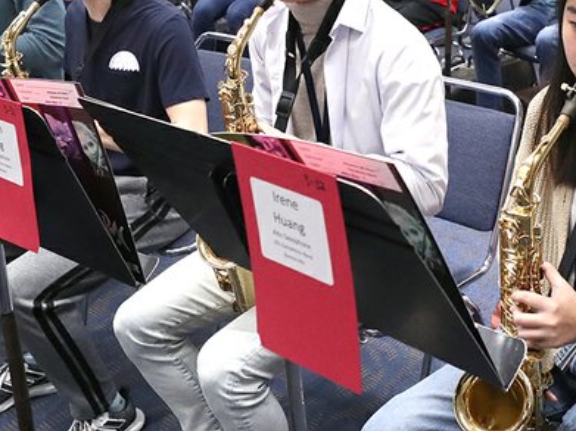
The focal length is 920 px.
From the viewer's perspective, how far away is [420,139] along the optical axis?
2.09m

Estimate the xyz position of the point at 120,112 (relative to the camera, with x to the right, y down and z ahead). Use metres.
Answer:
(-0.28, -0.17, 1.56)

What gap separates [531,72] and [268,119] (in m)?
3.23

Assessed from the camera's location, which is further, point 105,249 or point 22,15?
point 22,15

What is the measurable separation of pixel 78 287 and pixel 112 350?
0.71 meters

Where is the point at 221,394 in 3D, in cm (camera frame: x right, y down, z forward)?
(-15, 41, 218)

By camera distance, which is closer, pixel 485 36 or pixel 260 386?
pixel 260 386

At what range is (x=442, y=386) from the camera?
1.90 m

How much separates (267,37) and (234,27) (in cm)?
278

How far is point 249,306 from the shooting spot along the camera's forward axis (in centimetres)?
233

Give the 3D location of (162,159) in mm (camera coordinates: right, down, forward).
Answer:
(-209, -96, 1574)

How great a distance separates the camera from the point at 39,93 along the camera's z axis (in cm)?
175

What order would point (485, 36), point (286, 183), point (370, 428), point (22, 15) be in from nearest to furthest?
point (286, 183) → point (370, 428) → point (22, 15) → point (485, 36)

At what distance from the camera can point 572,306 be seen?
5.03 feet

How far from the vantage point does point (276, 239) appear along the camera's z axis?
51.7 inches

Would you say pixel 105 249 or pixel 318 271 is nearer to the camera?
pixel 318 271

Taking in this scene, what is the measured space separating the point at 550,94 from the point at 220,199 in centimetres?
70

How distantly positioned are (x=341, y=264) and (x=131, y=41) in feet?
5.11

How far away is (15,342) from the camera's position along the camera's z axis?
203 centimetres

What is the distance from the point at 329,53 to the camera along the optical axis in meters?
2.21

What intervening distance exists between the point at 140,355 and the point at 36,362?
666 millimetres

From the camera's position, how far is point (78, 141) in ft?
5.81

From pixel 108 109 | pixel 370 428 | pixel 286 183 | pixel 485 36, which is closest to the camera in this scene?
pixel 286 183
